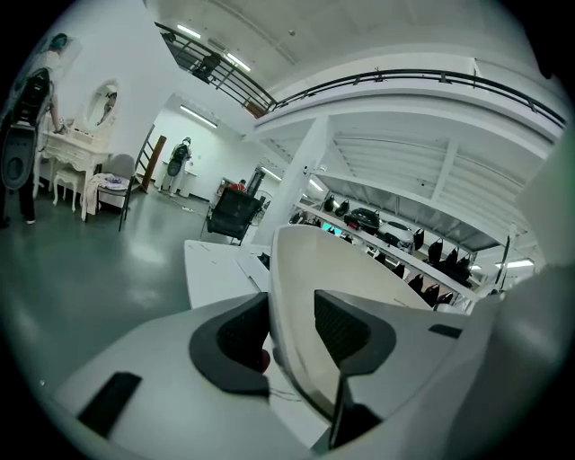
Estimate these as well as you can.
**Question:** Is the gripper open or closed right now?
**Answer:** The gripper is open, with a gap between its two jaws.

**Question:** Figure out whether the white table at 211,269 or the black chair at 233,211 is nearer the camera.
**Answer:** white table

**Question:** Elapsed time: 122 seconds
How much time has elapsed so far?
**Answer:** 122 seconds

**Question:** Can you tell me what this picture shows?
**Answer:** A fisheye view from a gripper with black-tipped jaws around a cream-coloured curved object, in a large white room with a railed upper level, tables, chairs and people in the background.

